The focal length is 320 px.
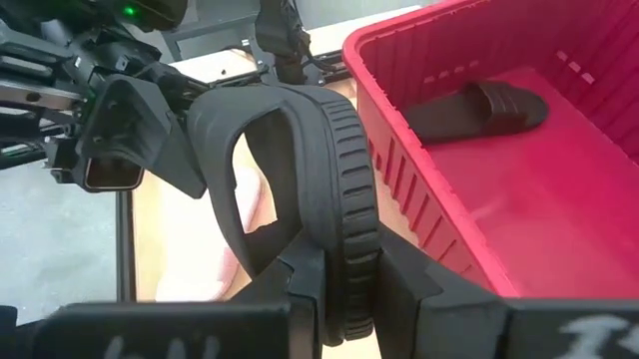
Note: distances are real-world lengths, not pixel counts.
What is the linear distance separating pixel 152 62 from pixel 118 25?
0.181 feet

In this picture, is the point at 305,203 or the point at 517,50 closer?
the point at 305,203

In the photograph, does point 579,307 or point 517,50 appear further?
point 517,50

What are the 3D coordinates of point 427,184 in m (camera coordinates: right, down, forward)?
(0.117, 0.006, 0.351)

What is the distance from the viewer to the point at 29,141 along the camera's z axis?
0.19 metres

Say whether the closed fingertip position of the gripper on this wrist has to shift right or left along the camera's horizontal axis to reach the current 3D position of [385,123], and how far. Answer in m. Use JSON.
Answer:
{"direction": "right", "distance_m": 0.071}

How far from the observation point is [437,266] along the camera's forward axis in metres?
0.07

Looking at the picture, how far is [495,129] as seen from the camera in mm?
573

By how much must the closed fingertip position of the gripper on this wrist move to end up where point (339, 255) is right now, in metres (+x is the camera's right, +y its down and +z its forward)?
(-0.006, 0.001, -0.027)

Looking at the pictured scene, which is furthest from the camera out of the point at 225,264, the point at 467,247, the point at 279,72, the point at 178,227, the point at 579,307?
the point at 279,72

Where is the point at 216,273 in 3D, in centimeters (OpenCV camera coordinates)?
(-15.4, 14.0, 47.8)

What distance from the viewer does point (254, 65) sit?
0.75 meters

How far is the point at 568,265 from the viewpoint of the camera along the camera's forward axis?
1.563 ft

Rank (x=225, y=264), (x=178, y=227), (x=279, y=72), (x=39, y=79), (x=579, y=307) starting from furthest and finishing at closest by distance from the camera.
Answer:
(x=279, y=72)
(x=178, y=227)
(x=225, y=264)
(x=39, y=79)
(x=579, y=307)

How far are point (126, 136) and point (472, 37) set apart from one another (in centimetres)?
56.0

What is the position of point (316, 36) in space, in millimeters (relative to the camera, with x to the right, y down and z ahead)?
(-10, -352, 793)

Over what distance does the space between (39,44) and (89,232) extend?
49.5 cm

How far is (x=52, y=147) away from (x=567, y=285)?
0.62m

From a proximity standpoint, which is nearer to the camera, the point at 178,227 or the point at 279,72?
the point at 178,227

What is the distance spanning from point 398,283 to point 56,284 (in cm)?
64.7

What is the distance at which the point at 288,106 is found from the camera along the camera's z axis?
0.10 metres

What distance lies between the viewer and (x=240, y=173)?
0.57 meters

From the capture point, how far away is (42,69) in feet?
0.59

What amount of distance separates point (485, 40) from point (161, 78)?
1.816ft

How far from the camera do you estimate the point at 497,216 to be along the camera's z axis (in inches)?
20.61

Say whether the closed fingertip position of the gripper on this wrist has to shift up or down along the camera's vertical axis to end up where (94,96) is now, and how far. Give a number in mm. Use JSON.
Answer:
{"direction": "up", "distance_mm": 69}

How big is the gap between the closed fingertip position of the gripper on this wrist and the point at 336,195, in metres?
0.03
